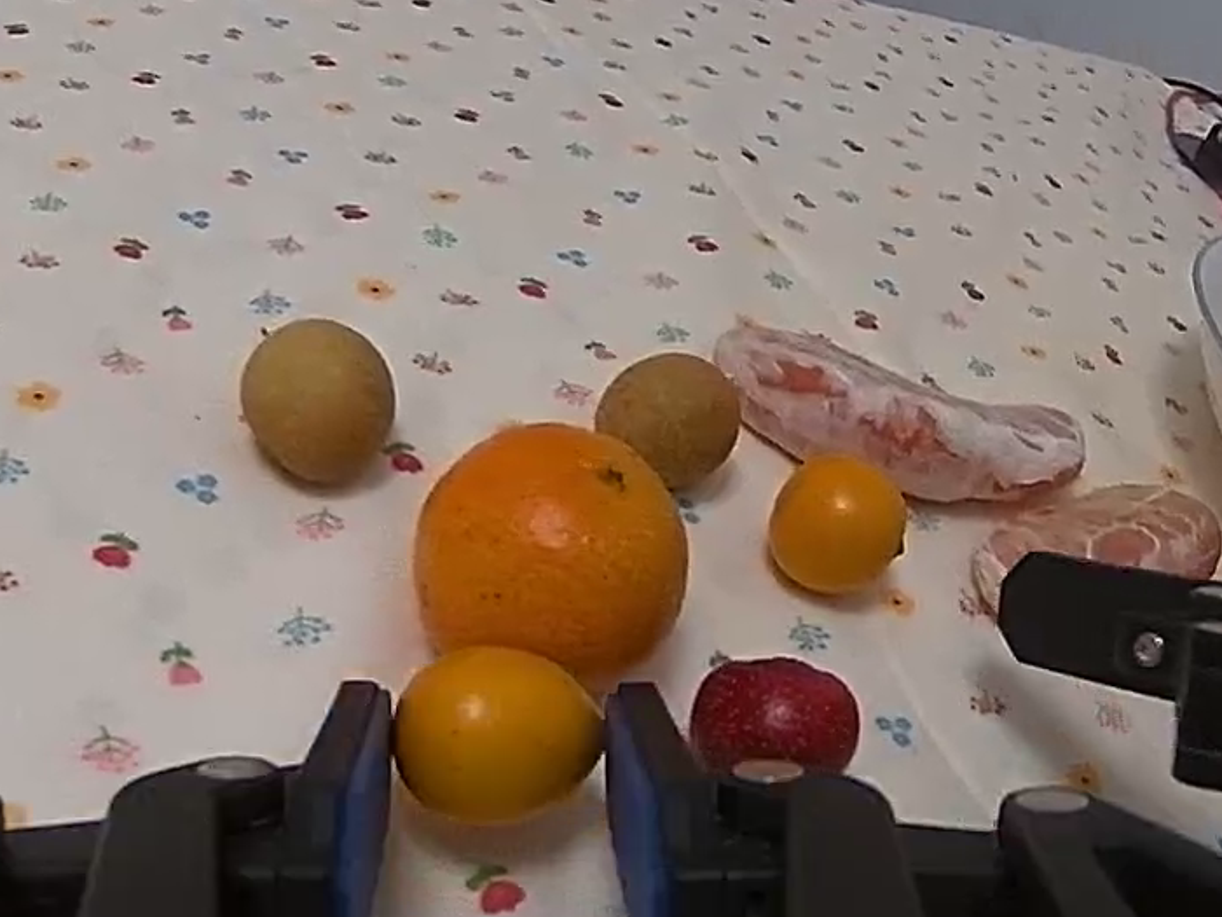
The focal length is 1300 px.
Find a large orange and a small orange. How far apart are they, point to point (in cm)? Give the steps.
Large orange: at (552, 544), depth ~ 18.1 cm
Small orange: at (833, 519), depth ~ 22.6 cm
Offset in the image plane ~ 5.2 cm
Depth offset = 22.6 - 18.1 = 4.5 cm
Straight-line distance = sqrt(offset in the image plane**2 + depth offset**2) = sqrt(5.2**2 + 4.5**2) = 6.9 cm
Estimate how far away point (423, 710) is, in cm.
15.3
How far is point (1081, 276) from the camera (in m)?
0.386
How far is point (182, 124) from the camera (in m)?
0.316
